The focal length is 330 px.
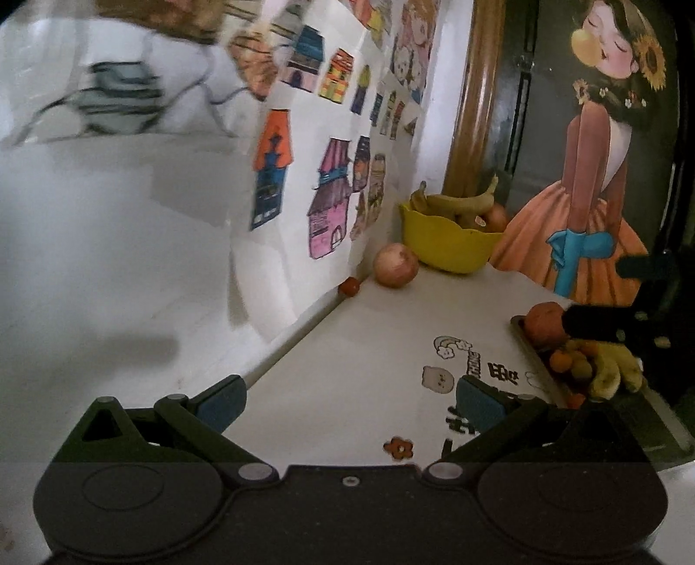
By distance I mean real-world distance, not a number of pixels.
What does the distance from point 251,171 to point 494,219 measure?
0.50 meters

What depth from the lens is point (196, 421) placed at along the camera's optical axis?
7.8 cm

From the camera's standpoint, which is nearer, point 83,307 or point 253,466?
point 253,466

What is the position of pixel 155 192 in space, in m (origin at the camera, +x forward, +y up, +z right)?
(0.121, 0.048, -0.087)

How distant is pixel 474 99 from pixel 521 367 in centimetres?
57.0

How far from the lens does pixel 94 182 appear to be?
0.09 metres

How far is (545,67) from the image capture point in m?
0.64

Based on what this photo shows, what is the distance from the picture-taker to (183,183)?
0.14m

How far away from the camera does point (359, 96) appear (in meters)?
0.27

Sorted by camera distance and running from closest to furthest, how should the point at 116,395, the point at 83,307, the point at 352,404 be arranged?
the point at 83,307 < the point at 116,395 < the point at 352,404

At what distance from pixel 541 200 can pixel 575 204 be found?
11.9cm

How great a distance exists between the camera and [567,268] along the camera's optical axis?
0.86 m

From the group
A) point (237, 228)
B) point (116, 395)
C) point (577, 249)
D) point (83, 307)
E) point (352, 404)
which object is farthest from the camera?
point (577, 249)

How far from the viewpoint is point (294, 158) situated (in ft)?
0.71

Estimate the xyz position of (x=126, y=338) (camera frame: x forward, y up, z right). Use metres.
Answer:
(0.128, -0.018, -0.107)

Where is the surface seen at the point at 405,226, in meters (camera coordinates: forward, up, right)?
(0.590, 0.139, 0.103)

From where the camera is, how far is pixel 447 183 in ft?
2.20

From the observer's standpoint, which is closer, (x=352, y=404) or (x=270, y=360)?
(x=352, y=404)

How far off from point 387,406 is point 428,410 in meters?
0.04

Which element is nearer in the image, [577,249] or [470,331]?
[470,331]

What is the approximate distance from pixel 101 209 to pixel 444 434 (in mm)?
258

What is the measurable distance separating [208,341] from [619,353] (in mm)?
490

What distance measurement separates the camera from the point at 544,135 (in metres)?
0.73
